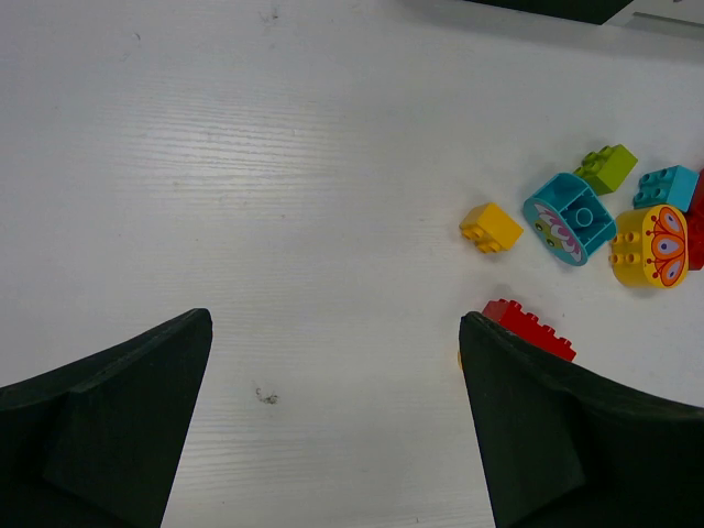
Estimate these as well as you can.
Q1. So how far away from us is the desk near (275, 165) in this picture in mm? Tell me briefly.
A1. Estimated at 305 millimetres.

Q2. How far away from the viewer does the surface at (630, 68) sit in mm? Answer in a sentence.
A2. The surface at (630, 68) sits about 346 millimetres away.

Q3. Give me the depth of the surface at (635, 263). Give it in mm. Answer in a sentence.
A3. The surface at (635, 263) sits about 319 millimetres away.

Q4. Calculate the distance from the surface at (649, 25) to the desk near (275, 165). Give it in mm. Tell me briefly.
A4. Just about 321 millimetres.

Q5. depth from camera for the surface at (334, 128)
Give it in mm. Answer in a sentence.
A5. I'd say 312 millimetres.

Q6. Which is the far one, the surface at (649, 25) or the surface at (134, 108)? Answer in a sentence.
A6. It would be the surface at (649, 25).

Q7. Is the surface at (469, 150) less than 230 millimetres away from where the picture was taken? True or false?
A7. False.

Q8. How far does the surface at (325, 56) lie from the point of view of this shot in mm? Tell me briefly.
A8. About 311 millimetres.

